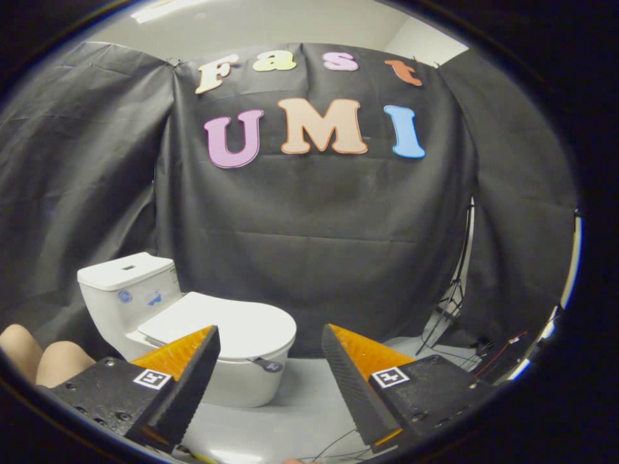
Tell me how far into the scene the spot at (359, 118) sits, measured from the camera. In m, please. Round it. Answer in a sentence.
Answer:
Looking through the camera, the spot at (359, 118) is about 0.71 metres away.
Tell me how far into the scene the spot at (351, 217) sits, measured from the camera. In m, please. Round it. Answer in a sentence.
Answer:
Looking through the camera, the spot at (351, 217) is about 0.77 metres away.
Tell me how far into the scene the spot at (176, 113) sits, measured from the camera. In m, please. Round it. Answer in a sentence.
Answer:
Looking through the camera, the spot at (176, 113) is about 0.68 metres away.
Tell me how far into the scene the spot at (365, 304) sits, measured from the camera. In m, please. Round it. Answer in a sentence.
Answer:
Looking through the camera, the spot at (365, 304) is about 0.83 metres away.
